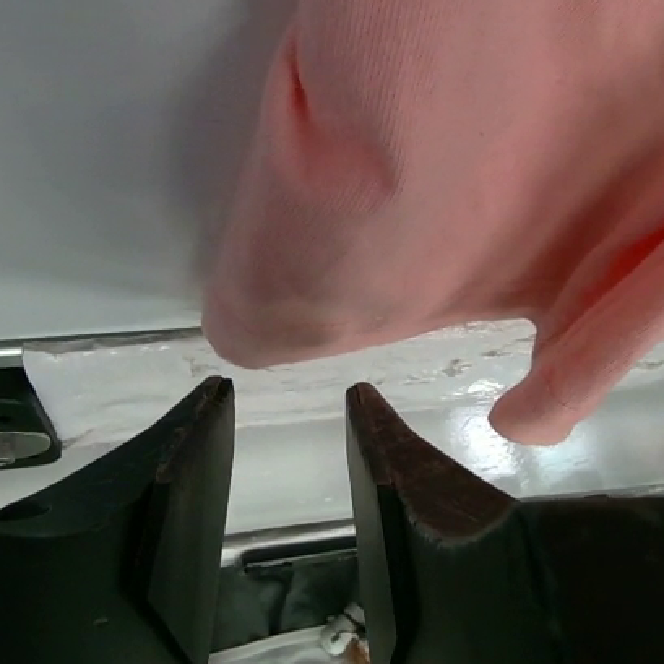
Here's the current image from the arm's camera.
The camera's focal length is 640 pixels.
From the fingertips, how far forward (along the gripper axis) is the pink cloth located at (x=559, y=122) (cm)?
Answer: ~1.2cm.
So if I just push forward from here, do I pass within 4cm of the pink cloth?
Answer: No.
